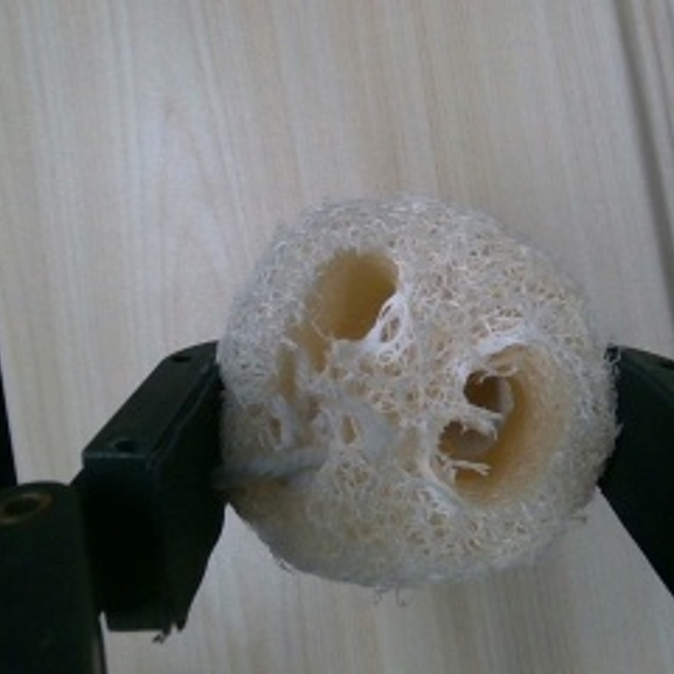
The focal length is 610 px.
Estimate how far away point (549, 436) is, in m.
0.085
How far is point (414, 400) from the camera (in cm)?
8.3
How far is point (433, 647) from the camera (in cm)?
18.1
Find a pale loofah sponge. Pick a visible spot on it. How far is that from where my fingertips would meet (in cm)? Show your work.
Where the fingertips would meet: at (403, 383), depth ≈ 11.2 cm
Pale loofah sponge: at (419, 428), depth ≈ 8.3 cm
Forward = object depth - fingertip depth = 8.3 - 11.2 = -2.9 cm
Right of the fingertips ≈ 0.0 cm
Down from the fingertips ≈ 0.4 cm
Distance = √(forward² + right² + down²) = √((-2.9)² + 0.0² + 0.4²) = 2.9 cm
